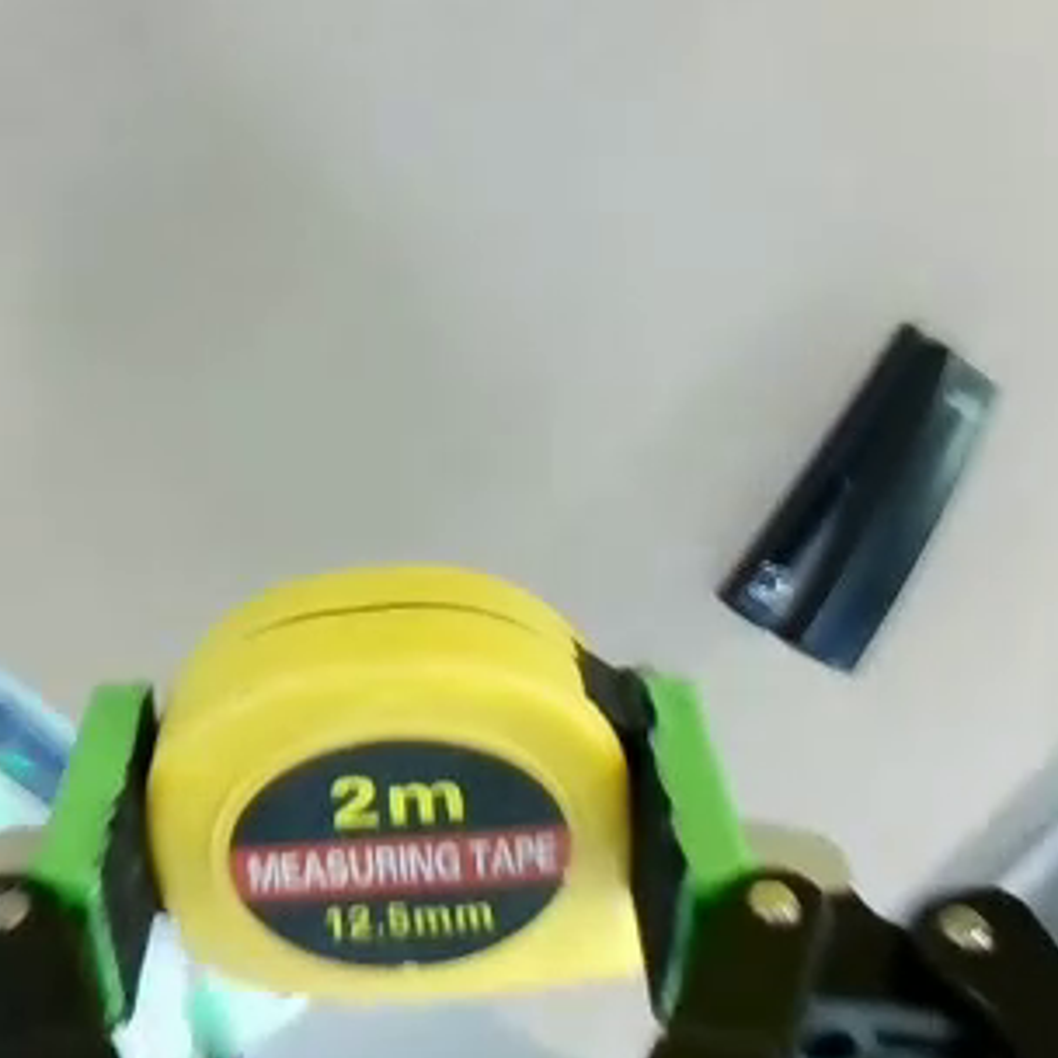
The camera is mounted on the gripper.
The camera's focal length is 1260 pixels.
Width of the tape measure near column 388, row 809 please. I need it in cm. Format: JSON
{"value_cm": 5.0}
